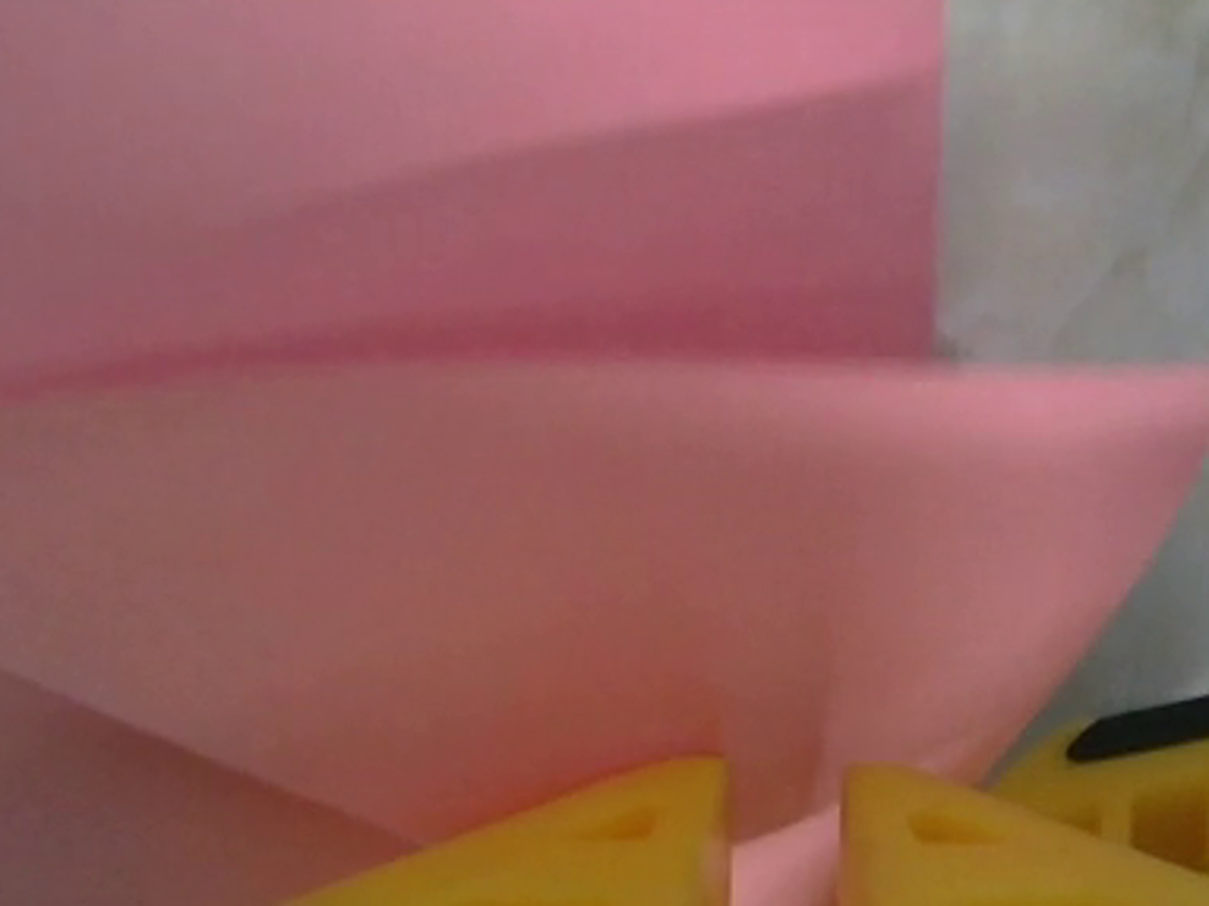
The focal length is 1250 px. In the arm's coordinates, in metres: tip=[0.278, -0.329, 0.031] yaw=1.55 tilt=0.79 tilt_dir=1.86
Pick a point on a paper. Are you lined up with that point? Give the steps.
Paper: at (484, 544)
Going straight down, the gripper lands at: (676, 751)
Error right in the image ~ -0.016 m
Error up in the image ~ 0.022 m
Image right, in the arm's axes = (cos(yaw), sin(yaw)) = (cos(1.55), sin(1.55)) = (0.021, 1.000)
Image up, in the arm's axes = (-sin(yaw), cos(yaw)) = (-1.000, 0.021)
Move = error right * image right + error up * image up = -0.016 * (0.021, 1.000) + 0.022 * (-1.000, 0.021) = (-0.022, -0.016) m
Target = tip + move = (0.278, -0.329) + (-0.022, -0.016) = (0.256, -0.345) m
Length of the move = sqrt((-0.022)**2 + (-0.016)**2) = 0.027 m
Lined up (within 0.02 m)? 0.027 >= 0.02, so no
